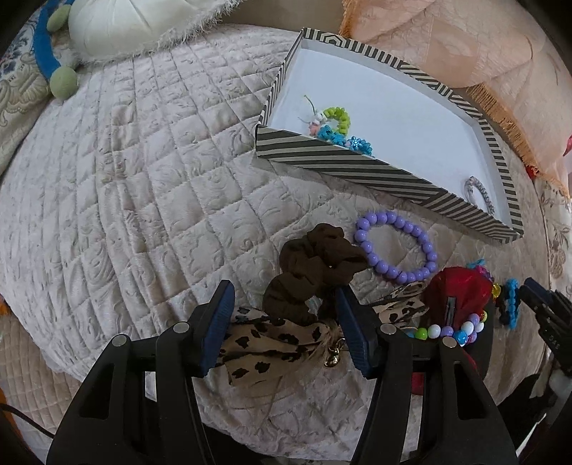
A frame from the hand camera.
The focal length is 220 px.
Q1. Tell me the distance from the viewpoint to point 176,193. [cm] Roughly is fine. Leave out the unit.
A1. 15

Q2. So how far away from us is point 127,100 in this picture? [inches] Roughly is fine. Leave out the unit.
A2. 7

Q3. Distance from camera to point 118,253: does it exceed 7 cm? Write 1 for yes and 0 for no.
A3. 1

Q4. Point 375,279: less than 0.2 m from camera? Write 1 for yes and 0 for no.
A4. 1

